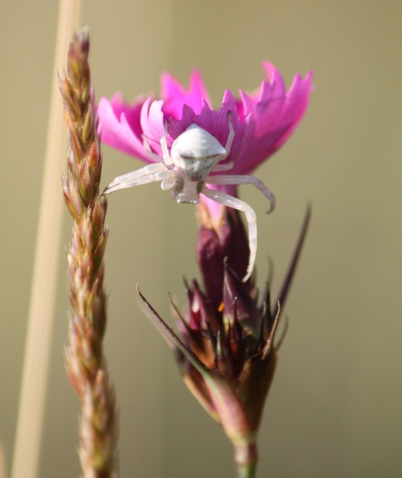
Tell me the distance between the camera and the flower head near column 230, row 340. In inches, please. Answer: It's 2.5 inches away.
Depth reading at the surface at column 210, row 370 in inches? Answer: The surface at column 210, row 370 sits about 2.5 inches away.
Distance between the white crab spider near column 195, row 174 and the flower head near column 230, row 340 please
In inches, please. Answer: Just about 0.6 inches.
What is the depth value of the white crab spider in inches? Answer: I'd estimate 2.4 inches.
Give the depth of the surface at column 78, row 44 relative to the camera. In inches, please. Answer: It's roughly 2.0 inches from the lens.
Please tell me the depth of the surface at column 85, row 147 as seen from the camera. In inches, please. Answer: I'd estimate 2.1 inches.
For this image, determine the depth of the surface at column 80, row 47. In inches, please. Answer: 2.0 inches, roughly.
